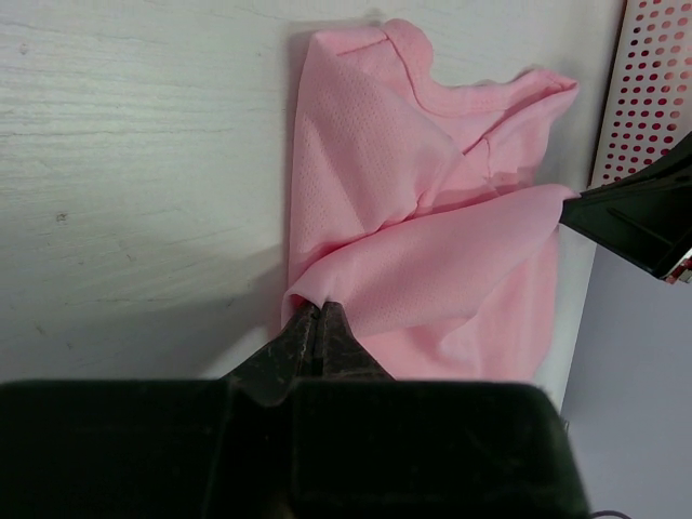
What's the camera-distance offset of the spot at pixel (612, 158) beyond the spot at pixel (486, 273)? about 9.7 inches
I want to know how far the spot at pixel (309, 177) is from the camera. about 5.6 inches
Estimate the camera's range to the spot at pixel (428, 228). about 7.5 inches
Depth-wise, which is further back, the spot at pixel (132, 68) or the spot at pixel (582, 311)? the spot at pixel (582, 311)
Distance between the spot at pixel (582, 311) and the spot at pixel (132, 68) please about 28.3 inches
